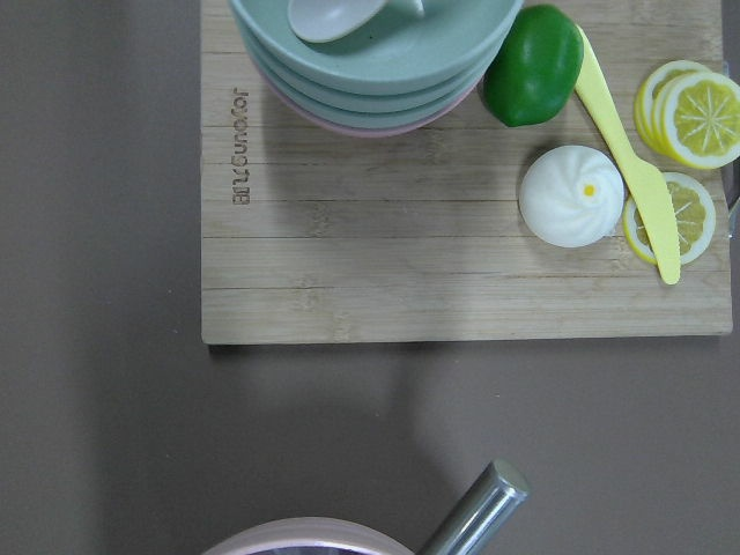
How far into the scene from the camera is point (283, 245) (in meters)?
0.324

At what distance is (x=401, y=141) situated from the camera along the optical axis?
1.075 ft

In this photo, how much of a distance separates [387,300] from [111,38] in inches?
9.46

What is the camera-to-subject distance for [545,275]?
0.331 m

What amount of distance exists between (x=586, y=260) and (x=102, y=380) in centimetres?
31.0

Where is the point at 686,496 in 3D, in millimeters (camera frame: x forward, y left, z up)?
(345, -204, -143)

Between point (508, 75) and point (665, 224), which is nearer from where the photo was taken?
point (508, 75)

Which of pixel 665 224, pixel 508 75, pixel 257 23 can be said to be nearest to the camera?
pixel 257 23

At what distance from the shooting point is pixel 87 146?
0.335 m

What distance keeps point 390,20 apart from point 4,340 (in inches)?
11.76

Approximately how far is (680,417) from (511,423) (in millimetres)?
111

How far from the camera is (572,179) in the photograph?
29.9 cm

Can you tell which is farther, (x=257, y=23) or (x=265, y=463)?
(x=265, y=463)

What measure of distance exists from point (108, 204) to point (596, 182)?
0.960 feet

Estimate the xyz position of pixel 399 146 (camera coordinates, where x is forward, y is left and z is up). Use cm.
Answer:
(32.8, -1.7, 7.9)

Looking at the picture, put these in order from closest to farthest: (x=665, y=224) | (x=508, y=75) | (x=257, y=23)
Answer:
1. (x=257, y=23)
2. (x=508, y=75)
3. (x=665, y=224)

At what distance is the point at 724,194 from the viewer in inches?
13.44

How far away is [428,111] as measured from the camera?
25.3cm

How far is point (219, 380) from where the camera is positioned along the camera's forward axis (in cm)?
33.5

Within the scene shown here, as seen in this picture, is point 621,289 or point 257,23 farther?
point 621,289

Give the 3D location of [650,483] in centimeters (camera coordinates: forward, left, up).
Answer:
(34.4, -18.0, -13.4)

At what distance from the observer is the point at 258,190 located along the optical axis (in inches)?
12.73

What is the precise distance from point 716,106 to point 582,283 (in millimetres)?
133
